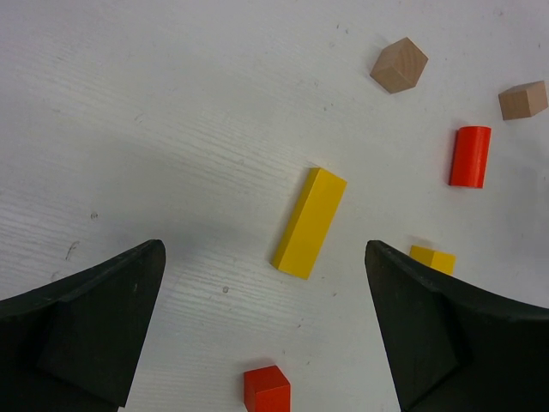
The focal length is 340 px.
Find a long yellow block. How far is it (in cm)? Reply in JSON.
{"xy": [310, 222], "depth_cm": 22.9}
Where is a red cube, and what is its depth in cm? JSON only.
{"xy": [266, 387], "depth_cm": 21.9}
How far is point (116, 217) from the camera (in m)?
0.193
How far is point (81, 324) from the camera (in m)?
0.087
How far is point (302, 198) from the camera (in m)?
0.231
